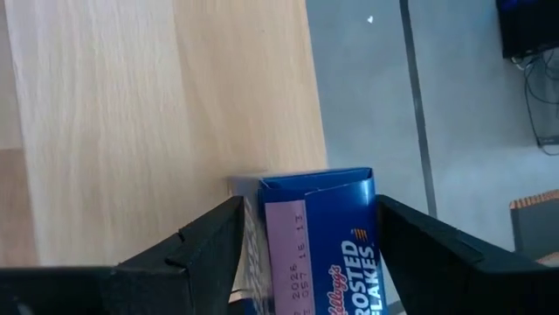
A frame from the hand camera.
Looking at this frame, how far are the fingertips from the plank @ (168, 97)?

131 mm

